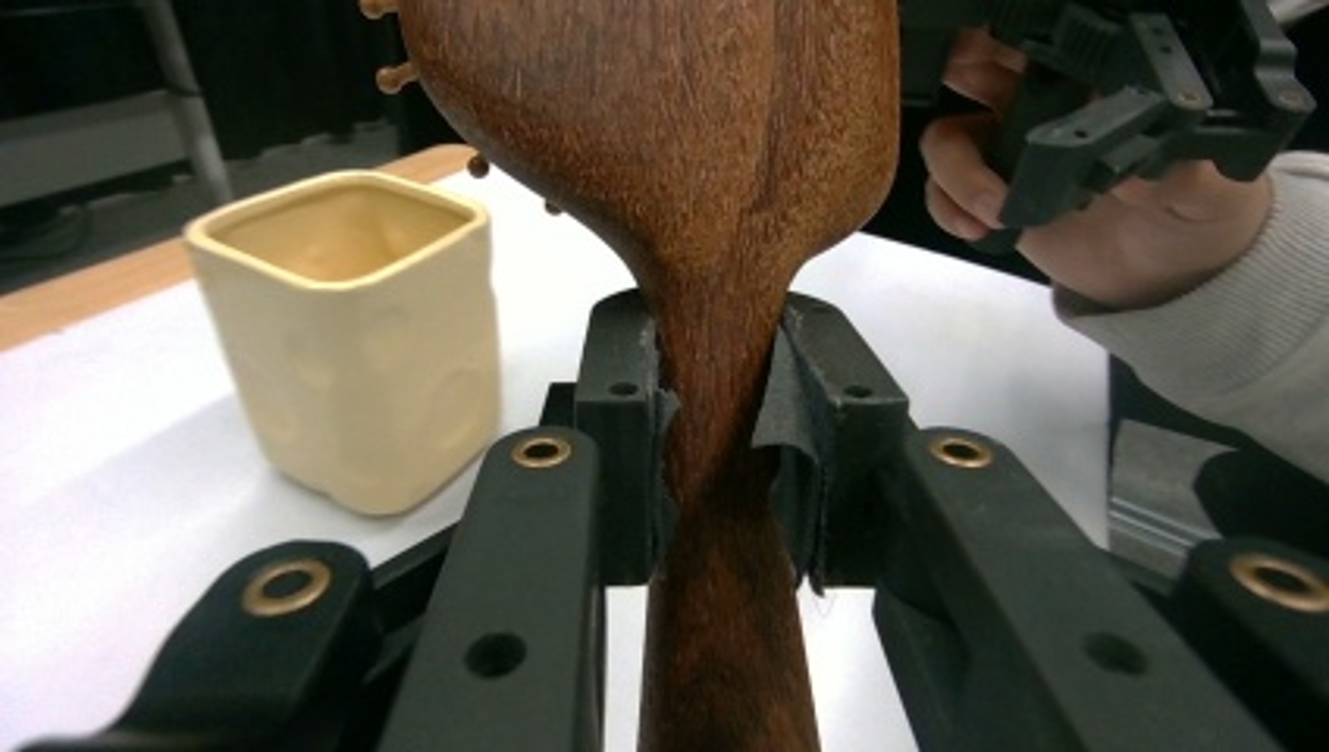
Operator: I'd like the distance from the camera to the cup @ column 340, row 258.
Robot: It's 28.5 cm away.
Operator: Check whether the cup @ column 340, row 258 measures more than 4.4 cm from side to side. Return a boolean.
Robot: True
